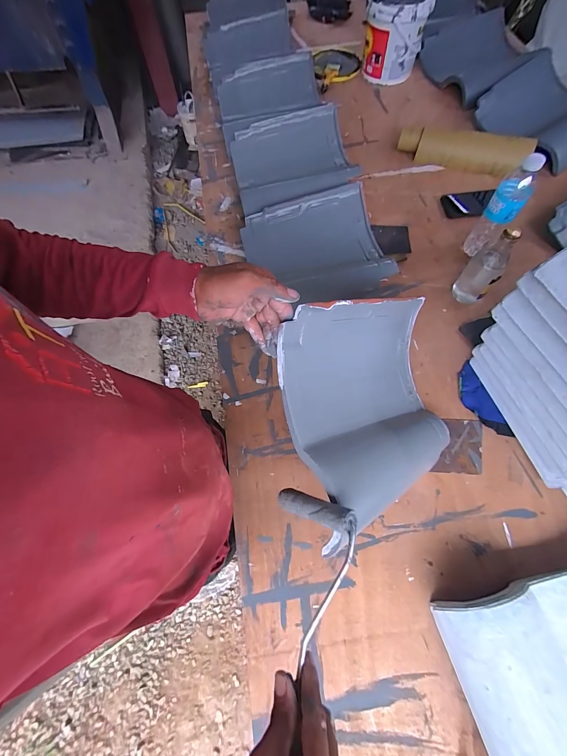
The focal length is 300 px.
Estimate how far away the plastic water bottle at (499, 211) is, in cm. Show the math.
Edges: (541, 153), (468, 256)
Actual size ~ 26.8 cm
Size in the image = sqrt((541 - 468)**2 + (256 - 153)**2) = 126 px
Depth = focal length * actual size / size in the image = 300 * 26.8 / 126 = 63.8 cm
